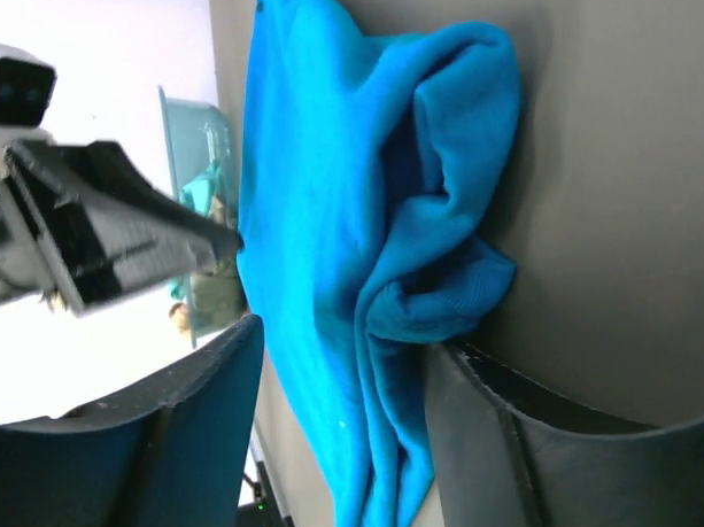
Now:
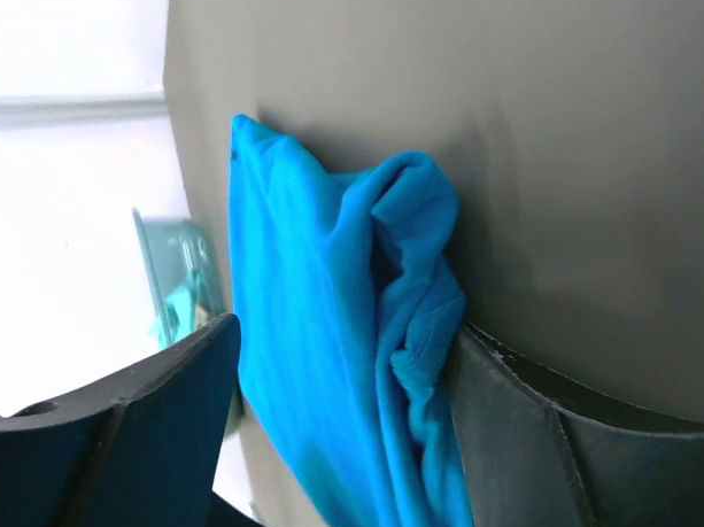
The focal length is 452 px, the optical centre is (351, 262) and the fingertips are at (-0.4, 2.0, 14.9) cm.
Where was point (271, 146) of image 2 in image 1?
out of view
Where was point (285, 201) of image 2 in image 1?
[304, 60]
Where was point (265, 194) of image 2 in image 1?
[284, 52]
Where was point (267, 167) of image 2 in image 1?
[289, 17]
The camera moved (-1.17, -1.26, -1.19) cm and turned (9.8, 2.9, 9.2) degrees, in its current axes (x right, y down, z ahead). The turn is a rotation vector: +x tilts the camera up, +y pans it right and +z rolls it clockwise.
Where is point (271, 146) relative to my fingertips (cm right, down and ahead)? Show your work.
Match in image 1: out of view, so can't triangulate
Estimated depth ~ 21.6 cm
Right of the camera = (x - centre x) * depth / focal length = (271 - 351) * 21.6 / 452 = -3.8 cm
Down from the camera = (y - centre y) * depth / focal length = (146 - 262) * 21.6 / 452 = -5.5 cm
Offset = (right, down, depth) - fingertips = (-3.8, -5.5, 21.6) - (-0.4, 2.0, 14.9) = (-3.4, -7.5, 6.7) cm
Is that point where the fingertips would close? no
